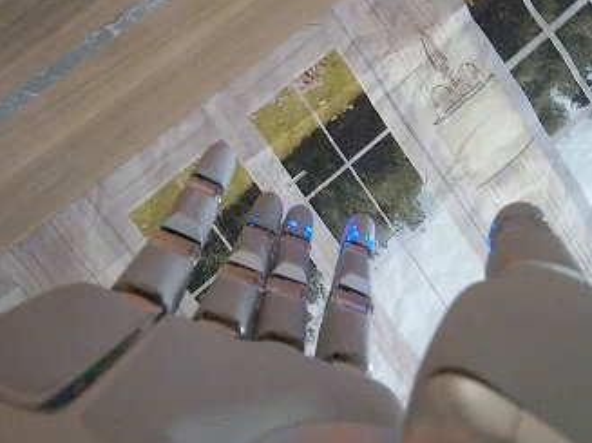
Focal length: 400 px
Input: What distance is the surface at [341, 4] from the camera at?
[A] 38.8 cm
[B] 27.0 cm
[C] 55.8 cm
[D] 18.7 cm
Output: C
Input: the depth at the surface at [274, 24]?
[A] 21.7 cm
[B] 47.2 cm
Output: B
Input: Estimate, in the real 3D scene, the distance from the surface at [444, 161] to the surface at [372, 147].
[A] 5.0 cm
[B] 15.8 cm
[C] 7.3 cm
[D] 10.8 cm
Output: D
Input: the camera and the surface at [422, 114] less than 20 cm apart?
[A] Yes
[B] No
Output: B
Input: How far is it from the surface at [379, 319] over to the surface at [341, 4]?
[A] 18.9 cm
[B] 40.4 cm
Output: B
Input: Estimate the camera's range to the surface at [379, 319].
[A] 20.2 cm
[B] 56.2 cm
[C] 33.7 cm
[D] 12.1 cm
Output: B
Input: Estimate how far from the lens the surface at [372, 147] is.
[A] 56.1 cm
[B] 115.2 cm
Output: A
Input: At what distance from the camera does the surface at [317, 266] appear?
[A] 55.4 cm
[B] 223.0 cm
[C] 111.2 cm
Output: A
